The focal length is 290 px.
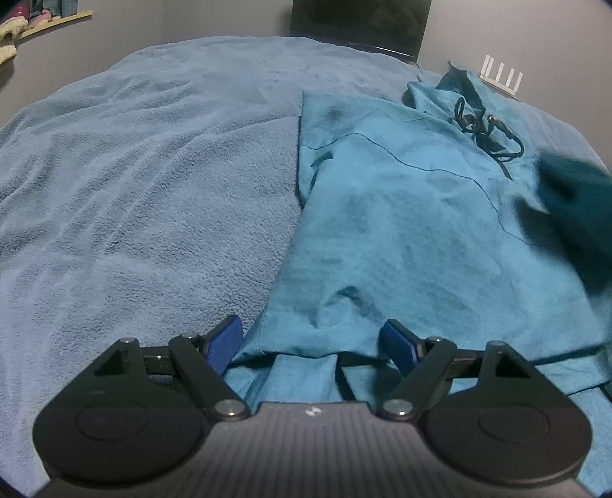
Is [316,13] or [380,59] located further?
[316,13]

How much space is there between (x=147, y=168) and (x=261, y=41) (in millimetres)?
678

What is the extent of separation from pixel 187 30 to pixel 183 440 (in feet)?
7.727

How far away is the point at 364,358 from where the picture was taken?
0.130 m

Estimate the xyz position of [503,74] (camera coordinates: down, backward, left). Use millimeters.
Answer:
(-1110, -1186, -1182)

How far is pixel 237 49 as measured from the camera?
0.580 metres

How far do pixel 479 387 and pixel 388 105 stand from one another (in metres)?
0.339

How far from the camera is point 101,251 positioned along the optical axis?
0.171m

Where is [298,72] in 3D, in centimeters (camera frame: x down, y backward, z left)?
(-34.8, -46.5, 2.4)

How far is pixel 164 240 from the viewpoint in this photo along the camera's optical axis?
184 mm

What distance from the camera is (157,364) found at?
86 mm

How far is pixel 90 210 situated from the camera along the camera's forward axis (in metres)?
0.192

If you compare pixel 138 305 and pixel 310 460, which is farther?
pixel 138 305

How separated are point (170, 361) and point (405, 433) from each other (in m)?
0.079

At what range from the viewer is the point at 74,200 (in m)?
0.195

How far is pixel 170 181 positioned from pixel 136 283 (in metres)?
0.098

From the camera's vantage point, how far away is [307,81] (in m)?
0.429

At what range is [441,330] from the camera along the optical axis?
0.147 metres

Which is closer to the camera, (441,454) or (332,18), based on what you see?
(441,454)

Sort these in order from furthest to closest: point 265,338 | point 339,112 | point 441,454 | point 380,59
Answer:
point 380,59 → point 339,112 → point 265,338 → point 441,454

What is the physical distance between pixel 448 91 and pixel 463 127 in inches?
3.41

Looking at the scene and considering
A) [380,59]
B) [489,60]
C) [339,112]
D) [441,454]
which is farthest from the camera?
[489,60]

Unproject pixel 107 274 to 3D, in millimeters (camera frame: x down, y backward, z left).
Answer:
(13, -161, 142)
